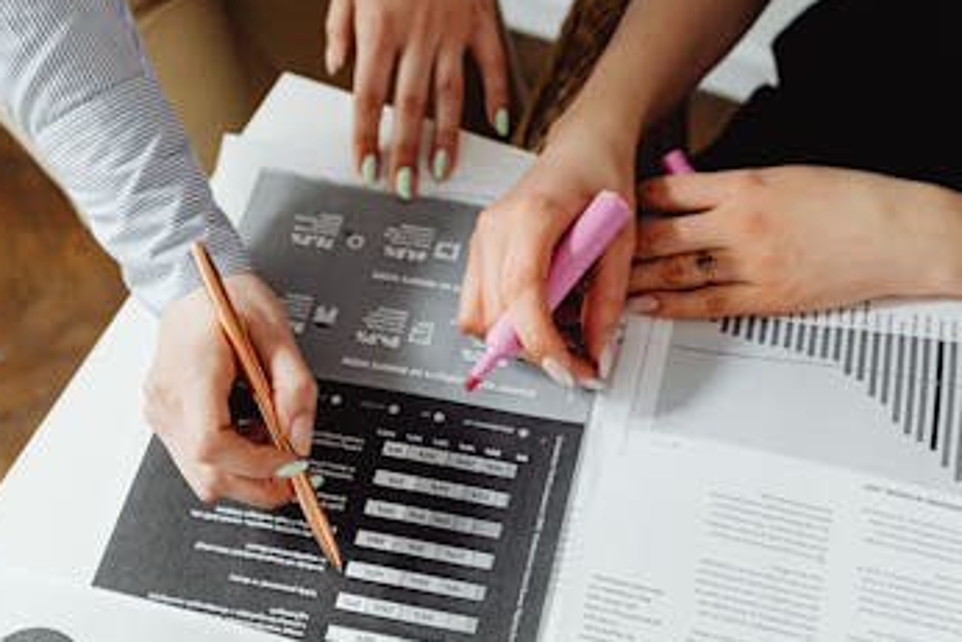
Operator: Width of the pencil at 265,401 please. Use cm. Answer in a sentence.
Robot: A grasp on the pencil at 265,401 requires a jaw opening of about 0.7 centimeters.
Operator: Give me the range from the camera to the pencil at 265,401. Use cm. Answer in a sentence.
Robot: The depth of the pencil at 265,401 is 81.5 centimeters.
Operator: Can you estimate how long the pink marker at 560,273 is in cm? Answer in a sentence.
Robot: The object referred to as the pink marker at 560,273 is roughly 11.3 centimeters long.
